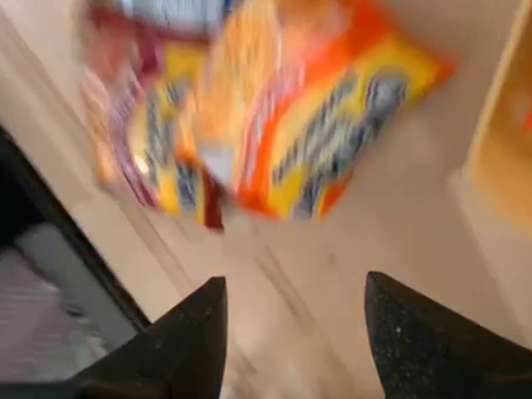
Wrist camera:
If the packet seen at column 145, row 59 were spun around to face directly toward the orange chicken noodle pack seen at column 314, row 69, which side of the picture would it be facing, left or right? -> right
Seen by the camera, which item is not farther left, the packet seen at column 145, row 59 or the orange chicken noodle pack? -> the orange chicken noodle pack
